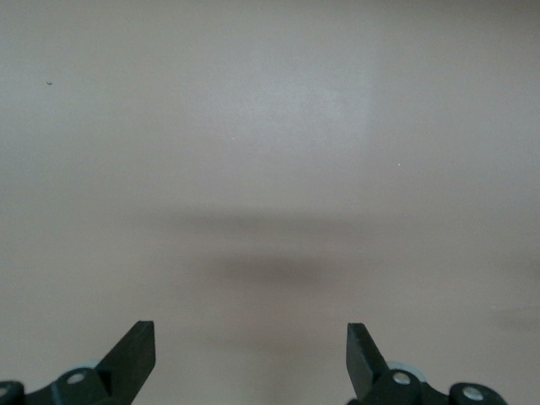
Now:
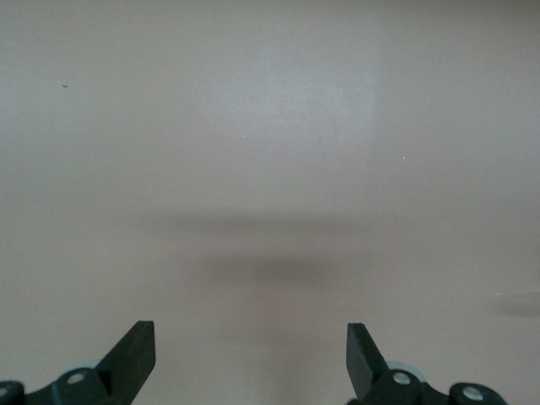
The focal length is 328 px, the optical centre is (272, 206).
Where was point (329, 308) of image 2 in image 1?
[319, 318]
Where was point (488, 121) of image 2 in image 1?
[486, 128]
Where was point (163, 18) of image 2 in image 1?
[151, 15]
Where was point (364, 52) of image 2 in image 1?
[359, 54]
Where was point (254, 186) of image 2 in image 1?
[243, 191]
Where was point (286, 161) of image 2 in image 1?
[276, 165]
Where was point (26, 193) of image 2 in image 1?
[8, 193]
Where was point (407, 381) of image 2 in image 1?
on the gripper
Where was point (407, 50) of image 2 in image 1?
[403, 53]
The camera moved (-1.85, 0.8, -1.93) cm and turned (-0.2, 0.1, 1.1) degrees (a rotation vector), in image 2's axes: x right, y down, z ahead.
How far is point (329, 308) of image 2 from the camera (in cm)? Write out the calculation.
In image 1: (319, 318)
Lens distortion: small
Without the rotation = (319, 318) rotated by (0.2, -0.1, -1.1) degrees = (320, 316)
Shift in x = 320 − 329 = -9 px, too small to triangulate
Depth by eye ≈ 60.2 cm
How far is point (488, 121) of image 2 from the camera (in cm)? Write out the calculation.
In image 1: (486, 128)
Lens distortion: small
Without the rotation = (486, 128) rotated by (0.2, -0.1, -1.1) degrees = (484, 123)
Shift in x = 484 − 488 = -4 px, too small to triangulate
Depth by eye ≈ 54.0 cm
